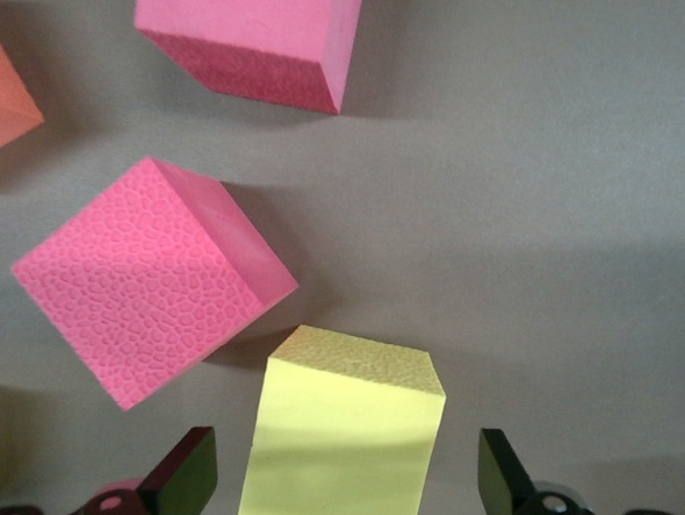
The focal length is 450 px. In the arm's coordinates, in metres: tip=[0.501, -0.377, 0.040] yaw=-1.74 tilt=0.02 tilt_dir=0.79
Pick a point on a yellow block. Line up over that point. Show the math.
Yellow block: at (352, 407)
Where the gripper would land: (346, 454)
Offset right in the image ~ 0.003 m
Offset up in the image ~ 0.024 m
Image right, in the arm's axes = (cos(yaw), sin(yaw)) = (cos(-1.74), sin(-1.74)) = (-0.168, -0.986)
Image up, in the arm's axes = (-sin(yaw), cos(yaw)) = (0.986, -0.168)
Move = offset right * image right + offset up * image up = 0.003 * (-0.168, -0.986) + 0.024 * (0.986, -0.168) = (0.023, -0.007) m
Target = tip + move = (0.501, -0.377) + (0.023, -0.007) = (0.524, -0.384) m
Distance to move = sqrt(0.023**2 + (-0.007)**2) = 0.024 m
Lined up before the move (within 0.02 m)? 0.024 >= 0.02, so no
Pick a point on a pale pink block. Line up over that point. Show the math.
Pale pink block: at (160, 270)
Where the gripper would land: (346, 454)
Offset right in the image ~ -0.057 m
Offset up in the image ~ 0.069 m
Image right, in the arm's axes = (cos(yaw), sin(yaw)) = (cos(-1.74), sin(-1.74)) = (-0.168, -0.986)
Image up, in the arm's axes = (-sin(yaw), cos(yaw)) = (0.986, -0.168)
Move = offset right * image right + offset up * image up = -0.057 * (-0.168, -0.986) + 0.069 * (0.986, -0.168) = (0.078, 0.045) m
Target = tip + move = (0.501, -0.377) + (0.078, 0.045) = (0.579, -0.332) m
Distance to move = sqrt(0.078**2 + 0.045**2) = 0.090 m
Lined up before the move (within 0.02 m)? 0.090 >= 0.02, so no
